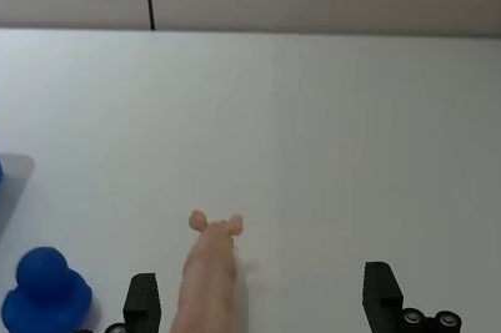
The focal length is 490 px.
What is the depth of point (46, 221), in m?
0.335
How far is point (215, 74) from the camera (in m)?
0.484
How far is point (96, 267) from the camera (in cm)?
30.8
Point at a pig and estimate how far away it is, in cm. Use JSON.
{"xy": [205, 296], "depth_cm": 24.4}
